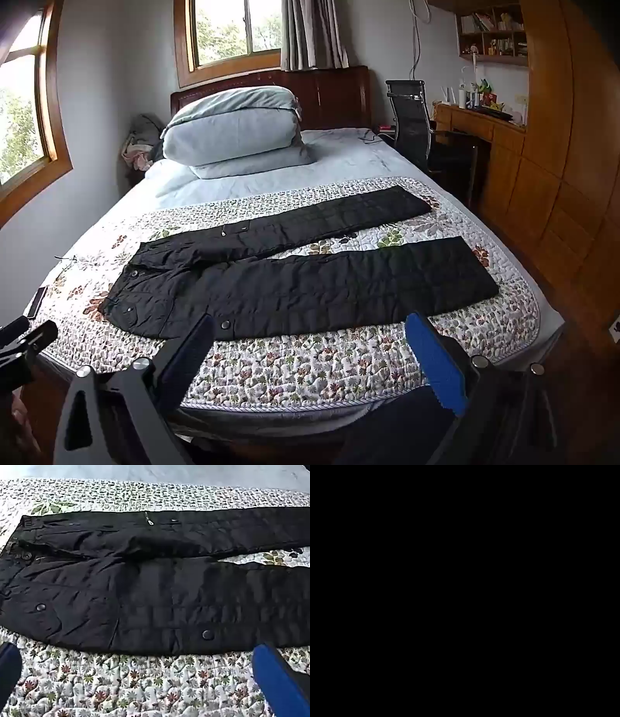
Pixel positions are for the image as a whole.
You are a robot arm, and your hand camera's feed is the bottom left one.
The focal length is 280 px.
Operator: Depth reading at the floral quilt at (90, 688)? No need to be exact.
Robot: ~38 centimetres
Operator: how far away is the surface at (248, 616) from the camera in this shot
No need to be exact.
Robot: ~48 centimetres
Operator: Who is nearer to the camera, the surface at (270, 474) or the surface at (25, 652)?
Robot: the surface at (25, 652)
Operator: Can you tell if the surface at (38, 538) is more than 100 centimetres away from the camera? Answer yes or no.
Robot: no
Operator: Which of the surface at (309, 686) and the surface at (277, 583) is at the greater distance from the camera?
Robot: the surface at (277, 583)
